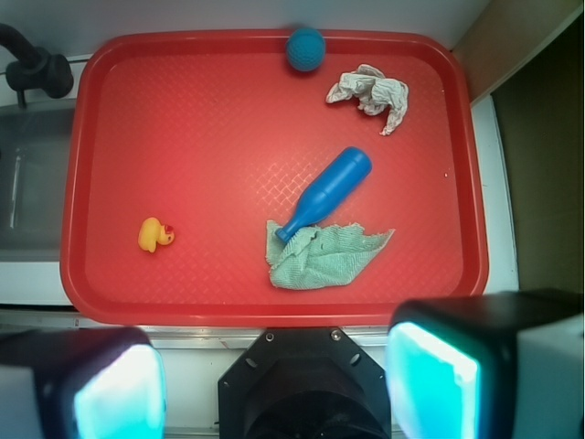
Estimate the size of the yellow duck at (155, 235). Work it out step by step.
Physical size ≈ 2.6 cm
Endpoints: (147, 250), (162, 224)
Size in pixels = √((162 − 147)² + (250 − 224)²) = 30 px
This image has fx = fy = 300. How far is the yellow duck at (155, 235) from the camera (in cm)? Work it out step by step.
Distance = focal length × physical size / size in pixels = 300 × 2.6 / 30 = 26.0 cm
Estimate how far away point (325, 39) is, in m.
0.31
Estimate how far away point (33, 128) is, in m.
0.31
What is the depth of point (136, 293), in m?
0.29
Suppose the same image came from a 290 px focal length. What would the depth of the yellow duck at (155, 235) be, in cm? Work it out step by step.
Distance = focal length × physical size / size in pixels = 290 × 2.6 / 30 = 25.1 cm
